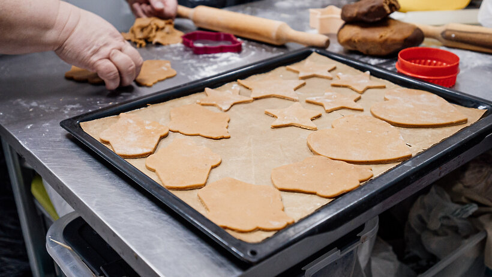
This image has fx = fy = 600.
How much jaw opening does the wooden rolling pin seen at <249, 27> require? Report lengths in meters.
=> About 0.044 m
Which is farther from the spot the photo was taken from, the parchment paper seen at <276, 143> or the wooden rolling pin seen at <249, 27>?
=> The wooden rolling pin
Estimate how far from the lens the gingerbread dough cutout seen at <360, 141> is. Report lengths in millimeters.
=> About 802 mm
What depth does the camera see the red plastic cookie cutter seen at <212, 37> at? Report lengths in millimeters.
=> About 1238 mm
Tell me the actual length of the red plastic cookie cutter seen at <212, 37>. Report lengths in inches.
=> About 4.5 in
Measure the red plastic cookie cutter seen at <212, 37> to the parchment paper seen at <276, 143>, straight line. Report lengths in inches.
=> About 19.4 in
